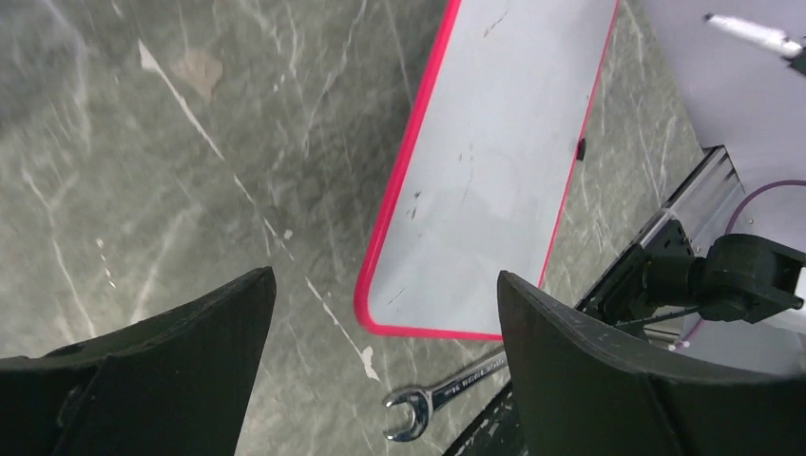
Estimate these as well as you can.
The forward distance from the fingertips along the approach axis to the marker is 13.3 cm.
To line up with the marker, the gripper must shift right.
